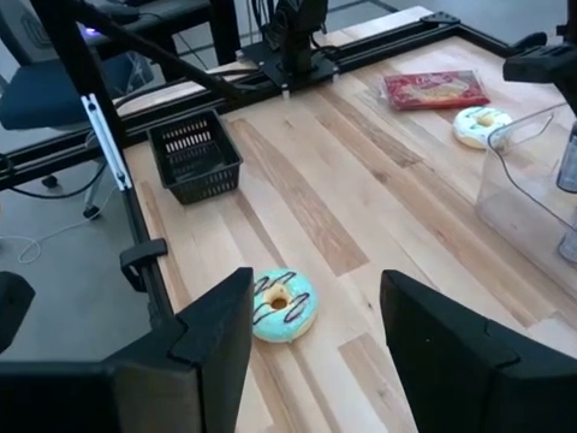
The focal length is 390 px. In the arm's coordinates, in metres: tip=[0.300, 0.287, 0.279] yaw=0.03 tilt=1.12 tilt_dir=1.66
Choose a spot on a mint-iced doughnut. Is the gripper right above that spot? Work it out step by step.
Mint-iced doughnut: at (285, 295)
Where the gripper would land: below the picture
Offset right in the picture ~ -0.043 m
Offset up in the picture ~ 0.164 m
Picture right, in the arm's axes = (cos(yaw), sin(yaw)) = (cos(0.03), sin(0.03)) = (1.000, 0.030)
Picture up, in the arm's axes = (-sin(yaw), cos(yaw)) = (-0.030, 1.000)
Move = offset right * picture right + offset up * picture up = -0.043 * (1.000, 0.030) + 0.164 * (-0.030, 1.000) = (-0.048, 0.163) m
Goal = tip + move = (0.300, 0.287) + (-0.048, 0.163) = (0.252, 0.450) m
Distance to move = sqrt((-0.048)**2 + 0.163**2) = 0.170 m
Lined up (within 0.02 m)? 0.170 >= 0.02, so no
